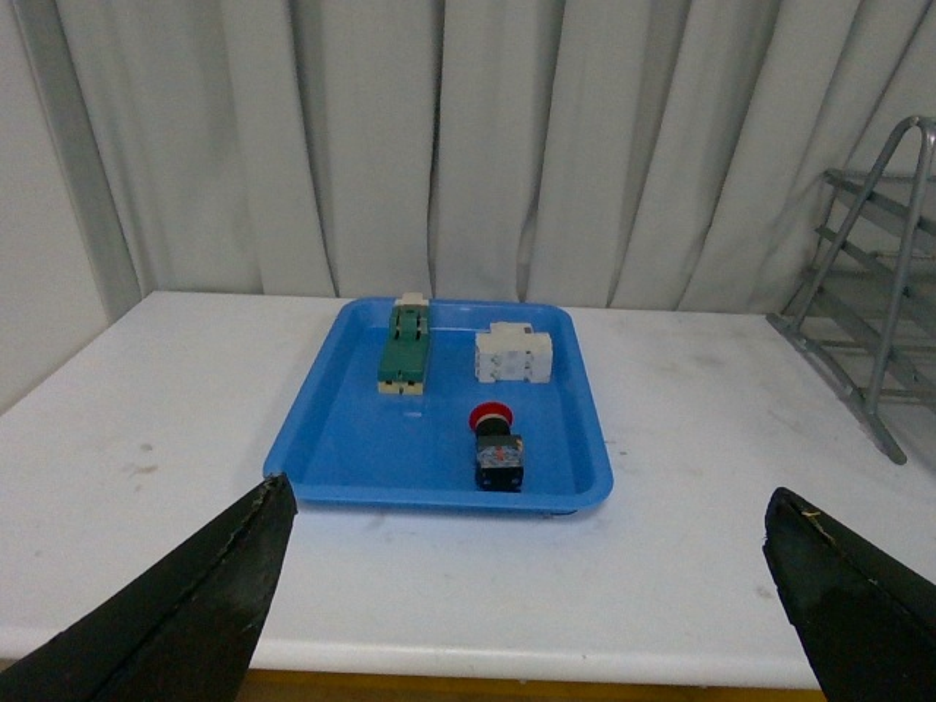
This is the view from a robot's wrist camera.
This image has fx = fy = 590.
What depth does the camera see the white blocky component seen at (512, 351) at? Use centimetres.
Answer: 58.8
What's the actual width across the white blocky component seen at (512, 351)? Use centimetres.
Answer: 7.7
